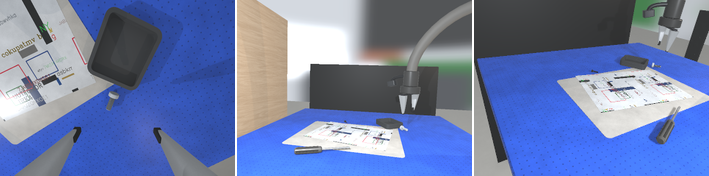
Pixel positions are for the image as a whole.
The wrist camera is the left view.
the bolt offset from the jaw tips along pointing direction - 6.5 centimetres
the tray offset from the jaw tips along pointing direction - 7.7 centimetres
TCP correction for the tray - Right: 1.0 centimetres, then up: 10.0 centimetres
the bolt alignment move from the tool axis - Left: 1.0 centimetres, then up: 1.2 centimetres
